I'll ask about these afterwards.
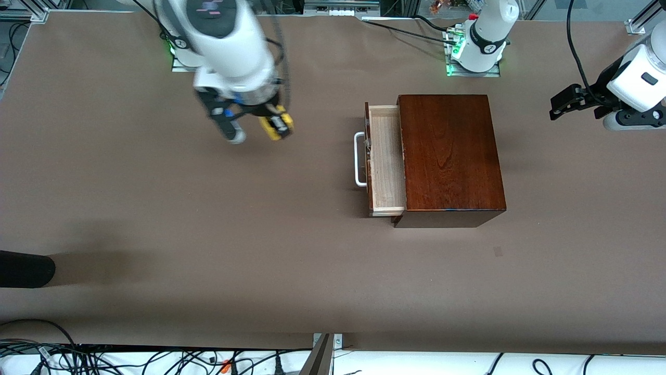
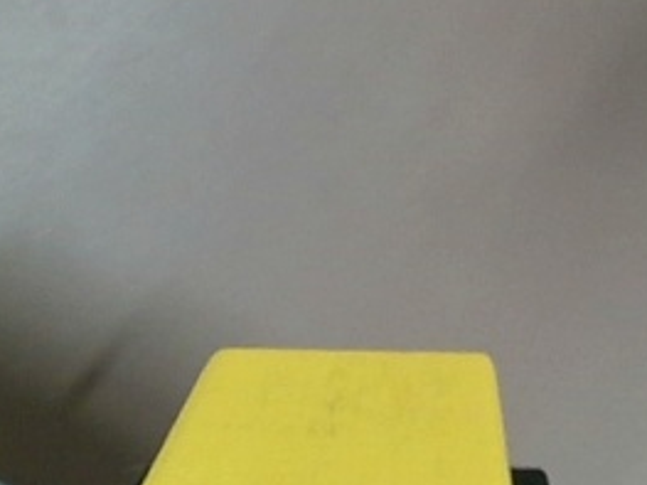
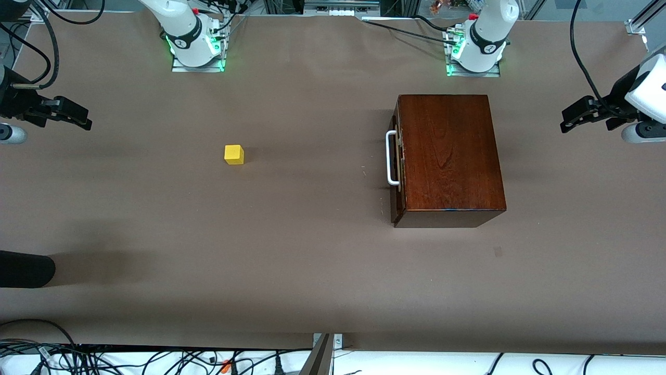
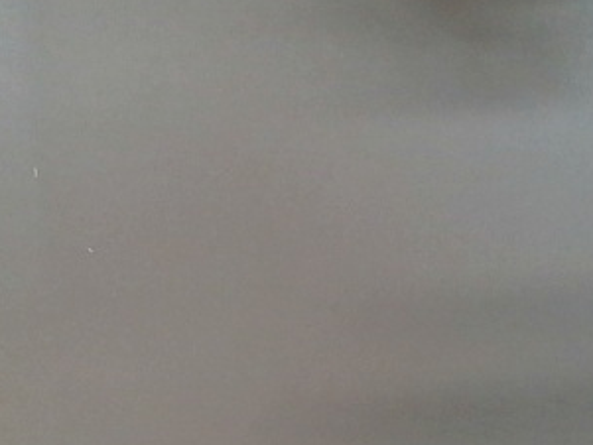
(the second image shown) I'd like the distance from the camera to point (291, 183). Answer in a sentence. The distance from the camera to point (291, 183) comes out to 52.4 centimetres.
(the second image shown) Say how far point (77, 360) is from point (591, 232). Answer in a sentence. Taking depth into account, point (77, 360) and point (591, 232) are 29.9 centimetres apart.
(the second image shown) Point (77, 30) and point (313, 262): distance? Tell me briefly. From point (77, 30) to point (313, 262) it is 17.6 centimetres.
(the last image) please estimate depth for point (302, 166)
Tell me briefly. Point (302, 166) sits 56.1 centimetres from the camera.
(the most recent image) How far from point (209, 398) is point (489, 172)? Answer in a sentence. The direct distance between point (489, 172) and point (209, 398) works out to 26.5 centimetres.
